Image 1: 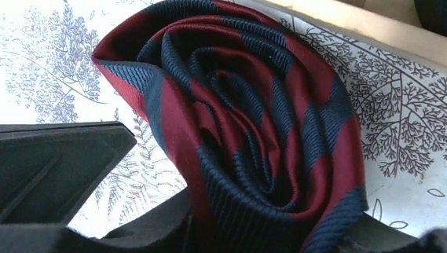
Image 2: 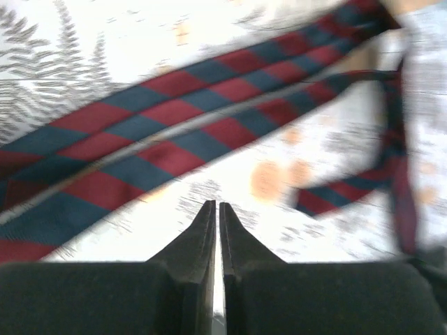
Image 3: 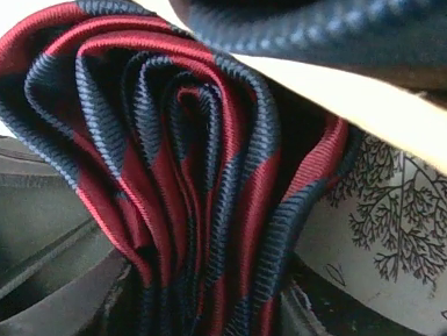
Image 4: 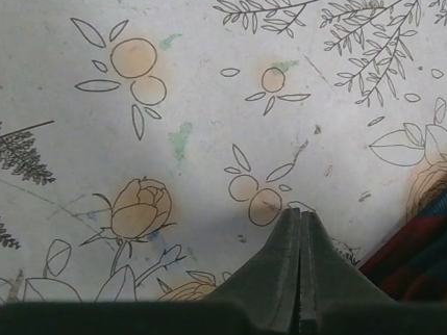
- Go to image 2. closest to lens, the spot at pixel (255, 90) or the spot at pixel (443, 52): spot at pixel (255, 90)
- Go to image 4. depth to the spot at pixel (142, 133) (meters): 0.137
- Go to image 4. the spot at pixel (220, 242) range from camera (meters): 0.146
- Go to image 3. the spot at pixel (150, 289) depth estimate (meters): 0.107
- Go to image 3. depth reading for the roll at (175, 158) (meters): 0.103
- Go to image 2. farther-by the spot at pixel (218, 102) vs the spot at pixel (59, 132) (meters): 0.055
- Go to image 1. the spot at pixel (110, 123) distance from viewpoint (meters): 0.179
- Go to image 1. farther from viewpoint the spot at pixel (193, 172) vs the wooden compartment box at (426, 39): spot at pixel (193, 172)
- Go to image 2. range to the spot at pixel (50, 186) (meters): 0.185
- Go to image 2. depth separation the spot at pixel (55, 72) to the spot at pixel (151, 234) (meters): 0.039
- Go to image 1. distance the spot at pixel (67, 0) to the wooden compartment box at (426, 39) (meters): 0.235
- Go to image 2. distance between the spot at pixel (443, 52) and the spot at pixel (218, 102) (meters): 0.372
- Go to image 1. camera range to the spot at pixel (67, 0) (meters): 0.241
